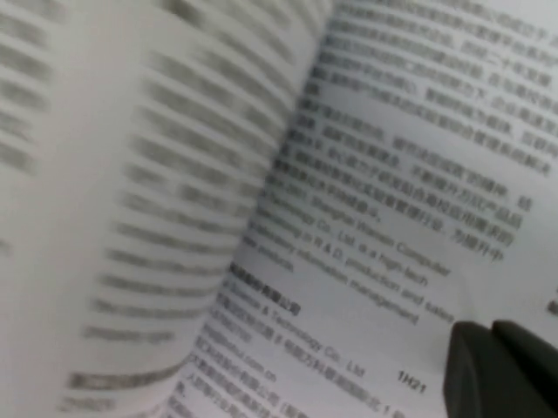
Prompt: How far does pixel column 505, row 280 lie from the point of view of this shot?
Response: about 12.7 centimeters

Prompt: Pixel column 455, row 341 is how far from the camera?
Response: about 11.3 centimeters

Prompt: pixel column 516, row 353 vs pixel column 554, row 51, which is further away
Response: pixel column 554, row 51

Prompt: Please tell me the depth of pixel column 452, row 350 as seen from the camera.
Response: about 11.7 centimeters

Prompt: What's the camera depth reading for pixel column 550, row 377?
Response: about 9.2 centimeters

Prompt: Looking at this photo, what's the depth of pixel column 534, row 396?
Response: about 8.5 centimeters

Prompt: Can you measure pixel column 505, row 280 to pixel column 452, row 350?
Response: about 2.4 centimeters

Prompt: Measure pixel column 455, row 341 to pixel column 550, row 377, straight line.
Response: about 2.3 centimeters

